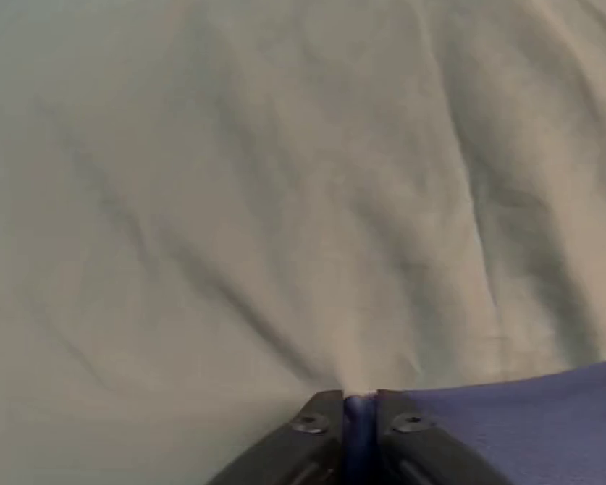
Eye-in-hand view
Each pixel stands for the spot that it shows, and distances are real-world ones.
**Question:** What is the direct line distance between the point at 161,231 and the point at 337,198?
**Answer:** 71 mm.

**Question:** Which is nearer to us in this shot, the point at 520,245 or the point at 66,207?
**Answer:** The point at 520,245.

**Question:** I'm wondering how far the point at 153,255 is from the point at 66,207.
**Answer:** 66 mm.

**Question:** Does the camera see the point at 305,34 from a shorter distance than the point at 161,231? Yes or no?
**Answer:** No.

